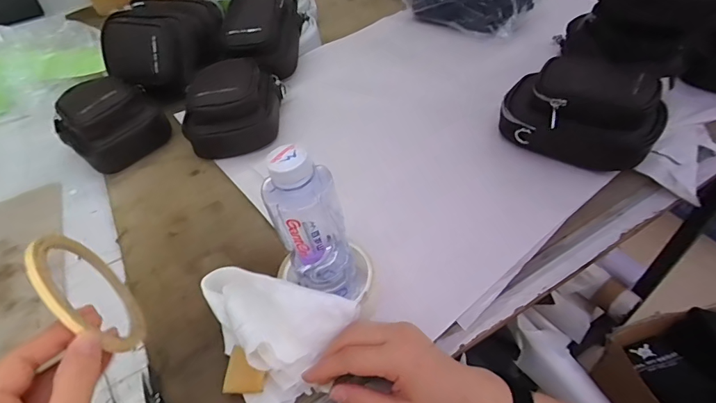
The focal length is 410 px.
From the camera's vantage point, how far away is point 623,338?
83.4 cm

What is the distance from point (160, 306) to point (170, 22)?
0.438 m

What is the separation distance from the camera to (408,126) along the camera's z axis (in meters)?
0.672

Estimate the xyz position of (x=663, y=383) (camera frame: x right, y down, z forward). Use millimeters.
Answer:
(593, 353, 799)

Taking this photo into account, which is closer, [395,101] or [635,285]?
[395,101]

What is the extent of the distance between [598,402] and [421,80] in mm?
752

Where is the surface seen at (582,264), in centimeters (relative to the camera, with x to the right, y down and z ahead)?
(24.2, 6.8, 44.5)

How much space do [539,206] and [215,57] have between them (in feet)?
1.908

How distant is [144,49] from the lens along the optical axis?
0.630 m

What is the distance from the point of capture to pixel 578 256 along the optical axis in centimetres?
44.6

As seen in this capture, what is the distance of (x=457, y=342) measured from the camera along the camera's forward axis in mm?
387

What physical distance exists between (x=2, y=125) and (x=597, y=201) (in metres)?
0.932

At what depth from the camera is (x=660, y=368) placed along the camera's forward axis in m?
0.808

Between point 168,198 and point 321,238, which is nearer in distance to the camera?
point 321,238

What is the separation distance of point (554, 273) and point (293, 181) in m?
0.299

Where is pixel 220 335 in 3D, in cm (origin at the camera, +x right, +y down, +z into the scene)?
(-13.1, 12.8, 39.3)

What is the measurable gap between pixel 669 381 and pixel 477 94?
68.5 centimetres

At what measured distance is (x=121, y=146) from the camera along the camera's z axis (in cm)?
59.0

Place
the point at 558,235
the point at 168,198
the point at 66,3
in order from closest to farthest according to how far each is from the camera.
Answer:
the point at 558,235 < the point at 168,198 < the point at 66,3

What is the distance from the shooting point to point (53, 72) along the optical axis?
2.301 feet

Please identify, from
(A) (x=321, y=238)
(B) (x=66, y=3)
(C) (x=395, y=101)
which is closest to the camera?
(A) (x=321, y=238)

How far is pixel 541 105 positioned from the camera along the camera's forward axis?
50.0cm

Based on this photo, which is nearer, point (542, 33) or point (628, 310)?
point (542, 33)
